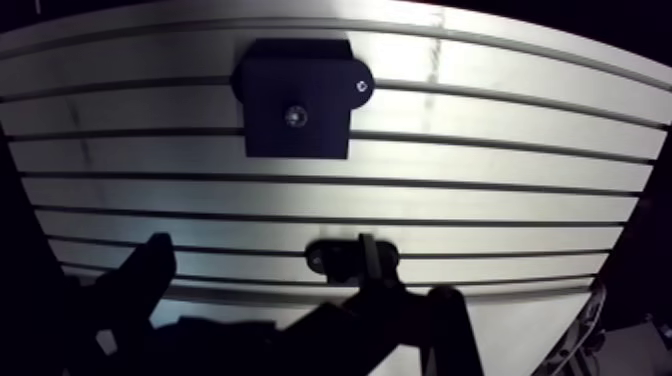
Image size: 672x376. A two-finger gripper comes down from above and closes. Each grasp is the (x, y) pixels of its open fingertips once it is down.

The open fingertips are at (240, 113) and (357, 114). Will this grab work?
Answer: Yes

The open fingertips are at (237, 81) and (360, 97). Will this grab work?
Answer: Yes

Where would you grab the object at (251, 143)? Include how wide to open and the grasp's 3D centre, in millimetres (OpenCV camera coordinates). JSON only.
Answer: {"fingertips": [[238, 99], [361, 101]], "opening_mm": 90, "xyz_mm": [-24, -72, 272]}

